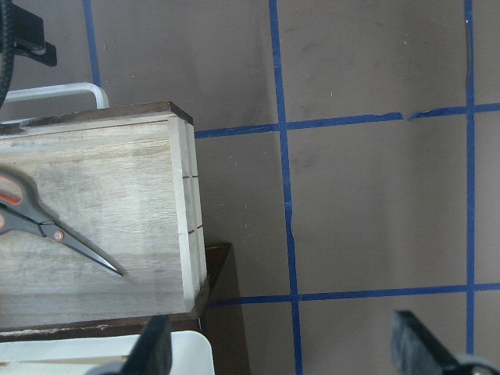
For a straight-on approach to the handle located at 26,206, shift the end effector 25.3 cm left and 1.6 cm up.
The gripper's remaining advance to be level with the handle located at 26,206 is 22.4 cm.
